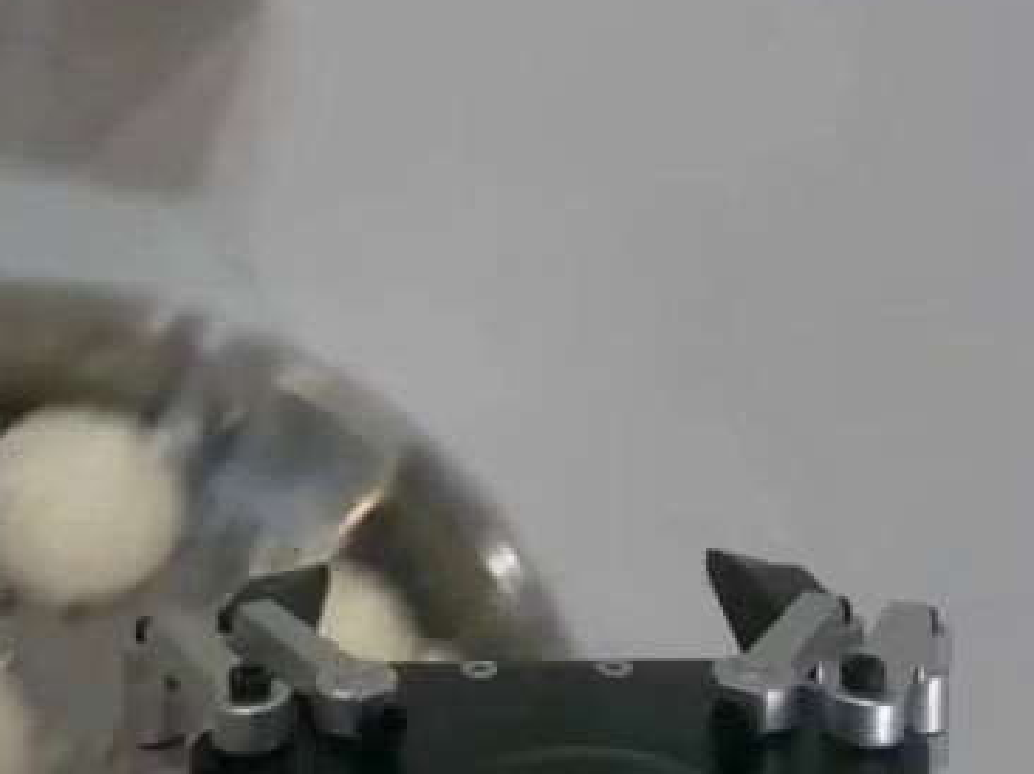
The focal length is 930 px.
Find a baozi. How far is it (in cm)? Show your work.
Position in the image: (74, 504)
Endpoints: (2, 579), (148, 433)
Span in pixels = sqrt((148 - 2)^2 + (579 - 433)^2) = 206 px
Actual span: about 7.4 cm
Distance = focal length * actual span / span in pixels = 930 * 7.4 / 206 = 33.4 cm
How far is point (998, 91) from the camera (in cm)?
42.7
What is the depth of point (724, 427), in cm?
51.6
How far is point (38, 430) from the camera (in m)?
0.353
